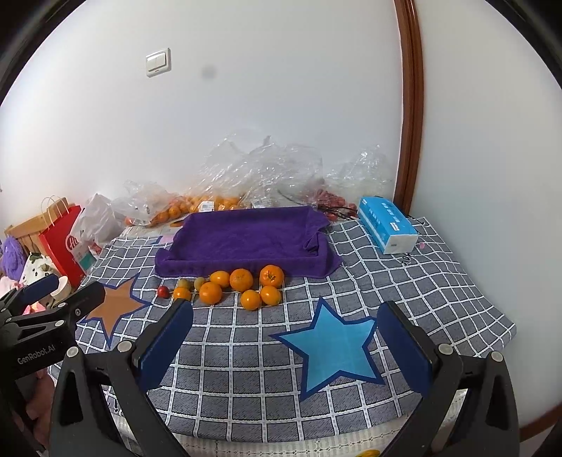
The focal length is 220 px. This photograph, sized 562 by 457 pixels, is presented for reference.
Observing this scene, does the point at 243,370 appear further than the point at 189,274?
No

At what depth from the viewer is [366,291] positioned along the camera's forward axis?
0.357m

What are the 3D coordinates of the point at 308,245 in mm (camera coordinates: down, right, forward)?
(13, 47, 445)

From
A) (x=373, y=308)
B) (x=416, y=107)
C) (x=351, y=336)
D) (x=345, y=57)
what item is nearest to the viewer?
(x=351, y=336)

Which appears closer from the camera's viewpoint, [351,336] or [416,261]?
[351,336]

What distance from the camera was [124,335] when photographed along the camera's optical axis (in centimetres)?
27.6

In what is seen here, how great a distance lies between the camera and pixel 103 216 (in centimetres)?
56.3

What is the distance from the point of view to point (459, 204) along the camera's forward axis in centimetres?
43.1

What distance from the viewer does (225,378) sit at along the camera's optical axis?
0.799 feet

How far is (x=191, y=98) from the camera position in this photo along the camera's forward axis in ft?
1.659

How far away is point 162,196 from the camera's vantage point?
1.784ft

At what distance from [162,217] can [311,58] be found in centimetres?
65.8

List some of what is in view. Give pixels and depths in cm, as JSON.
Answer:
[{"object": "blue tissue pack", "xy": [386, 225], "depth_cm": 42.5}, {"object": "purple towel-lined tray", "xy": [246, 236], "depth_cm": 51.6}, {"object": "small red fruit", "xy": [162, 291], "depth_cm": 35.6}]

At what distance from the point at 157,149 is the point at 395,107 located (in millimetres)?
799

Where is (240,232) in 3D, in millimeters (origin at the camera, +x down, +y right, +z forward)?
(-18, -111, 532)

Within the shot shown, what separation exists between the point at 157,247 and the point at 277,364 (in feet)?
1.398

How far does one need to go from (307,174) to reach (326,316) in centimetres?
34.2

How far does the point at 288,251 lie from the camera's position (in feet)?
1.516
